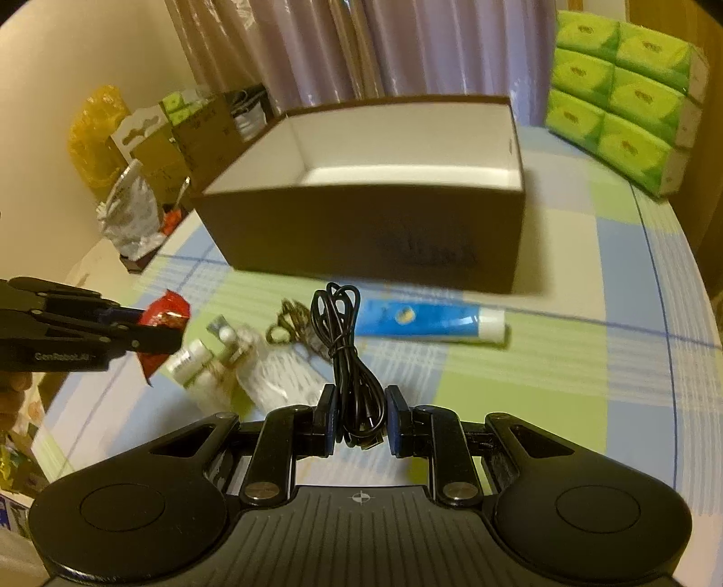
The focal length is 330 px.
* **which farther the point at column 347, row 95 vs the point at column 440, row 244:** The point at column 347, row 95.
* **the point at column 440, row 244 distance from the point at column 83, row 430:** 465 millimeters.
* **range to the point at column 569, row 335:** 263 millimeters.
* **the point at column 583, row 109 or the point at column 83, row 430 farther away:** The point at column 583, row 109.
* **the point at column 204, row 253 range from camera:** 465 millimeters.
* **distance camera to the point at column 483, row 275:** 295 millimeters.
